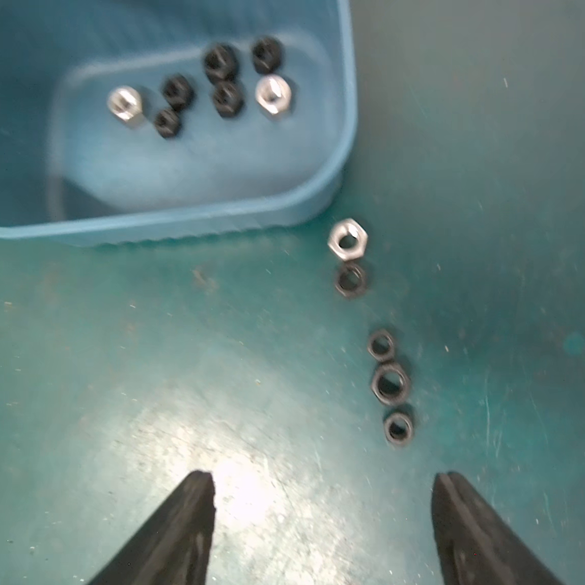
Operator: What left-right shift would put the TCP in line with the black nut near x=350, y=279?
Robot: Right 24mm.
Operator: In the direction the fingers point, how far is the blue-grey storage box near x=145, y=222 ahead of the jaws?
Robot: 126mm.
Operator: how far from the silver nut near x=347, y=239 are the gripper tips right now
Robot: 176mm.
Operator: Up or down, in the image from the gripper's camera, to point the fingers at the blue-grey storage box near x=145, y=222?
Robot: Up.
Operator: How far forward, along the gripper's axis, is the black nut near x=350, y=279 from the tips of the jaws?
Robot: 159mm.
Operator: How big is the sideways gap from the hand to the blue-grey storage box near x=145, y=222, and which way?
Robot: Left 95mm.
